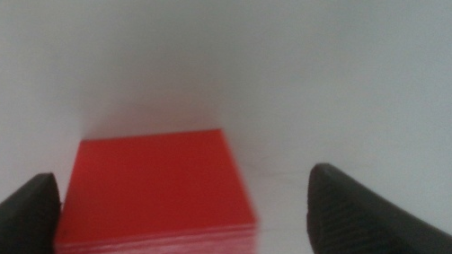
how far is the red cube at pixel column 155, row 205 away from the gripper tips
1.3 cm
